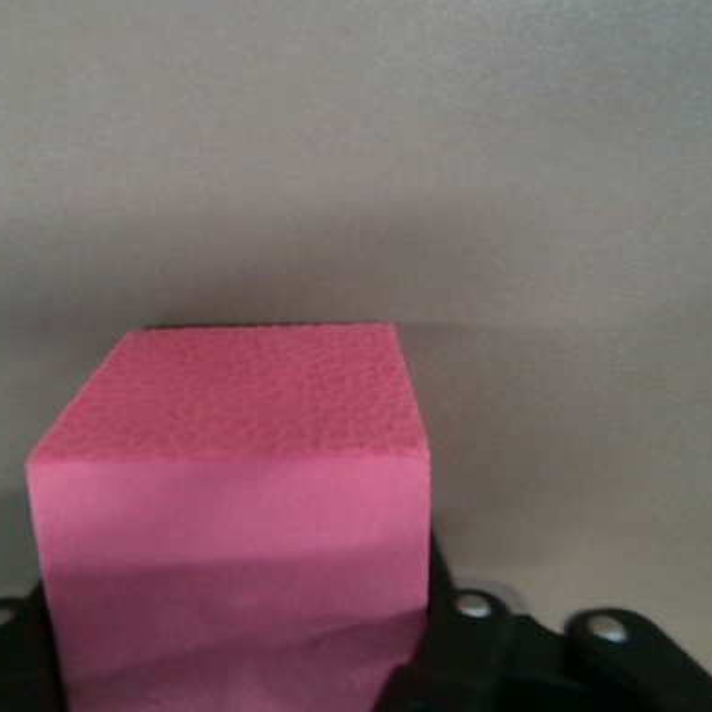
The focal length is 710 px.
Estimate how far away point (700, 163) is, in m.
0.14
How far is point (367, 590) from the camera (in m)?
0.11
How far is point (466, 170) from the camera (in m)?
0.15
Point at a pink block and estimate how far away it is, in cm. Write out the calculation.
Pixel: (230, 488)
Opposite edges: (33, 518), (428, 518)
Size in pixels = 428 − 33 = 395 px
Physical size ≈ 6.0 cm
Distance = focal length × physical size ÷ size in pixels = 710 × 6.0 ÷ 395 = 10.8 cm
